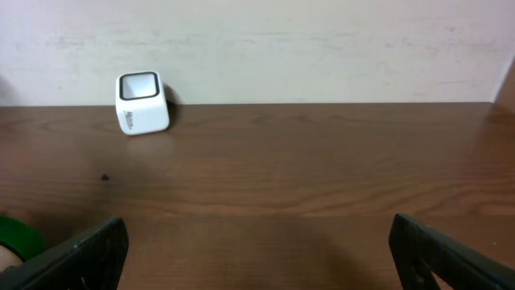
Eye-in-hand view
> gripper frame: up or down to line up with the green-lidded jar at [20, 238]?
Down.
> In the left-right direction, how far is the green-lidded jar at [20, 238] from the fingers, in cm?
Left by 21.4 cm.
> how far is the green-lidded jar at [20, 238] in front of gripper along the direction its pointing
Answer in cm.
~10.5 cm.
